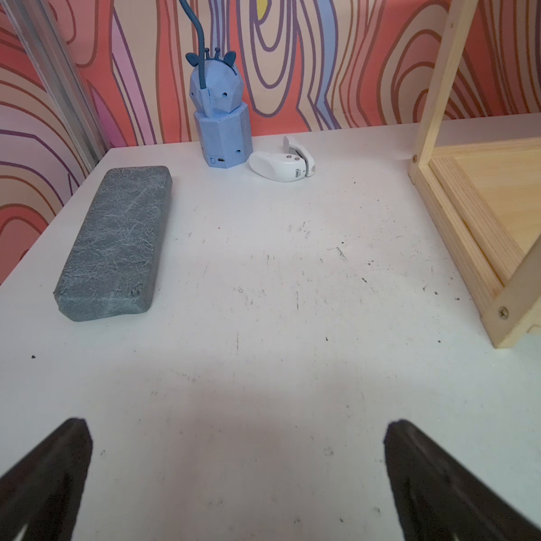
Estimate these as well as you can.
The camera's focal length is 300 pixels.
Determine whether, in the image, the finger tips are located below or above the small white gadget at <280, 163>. below
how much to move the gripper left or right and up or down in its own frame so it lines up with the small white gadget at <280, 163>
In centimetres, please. right 4.1 cm and up 3.6 cm
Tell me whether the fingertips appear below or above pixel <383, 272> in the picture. below
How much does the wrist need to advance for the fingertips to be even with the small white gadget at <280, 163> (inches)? around 10.2 in
